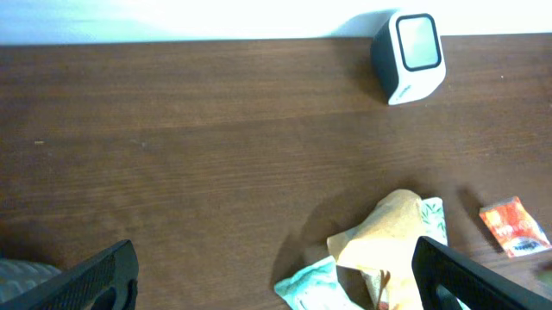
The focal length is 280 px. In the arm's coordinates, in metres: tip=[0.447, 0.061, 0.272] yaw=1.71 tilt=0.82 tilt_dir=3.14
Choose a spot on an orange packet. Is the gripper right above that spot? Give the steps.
Orange packet: at (516, 231)
Going straight down, the gripper lands at: (241, 257)
Gap right in the picture ≈ 0.374 m
Gap up in the picture ≈ 0.038 m
Picture right, in the arm's axes = (cos(yaw), sin(yaw)) = (cos(1.71), sin(1.71)) = (-0.139, 0.990)
Picture up, in the arm's axes = (-sin(yaw), cos(yaw)) = (-0.990, -0.139)
Move = gap right · picture right + gap up · picture up = 0.374 · (-0.139, 0.990) + 0.038 · (-0.990, -0.139) = (-0.090, 0.365) m
Goal = tip + move = (0.447, 0.061) + (-0.090, 0.365) = (0.357, 0.426) m
Distance to move = √((-0.090)² + 0.365²) = 0.376 m
Lined up (within 0.02 m)? 0.376 ≥ 0.02, so no
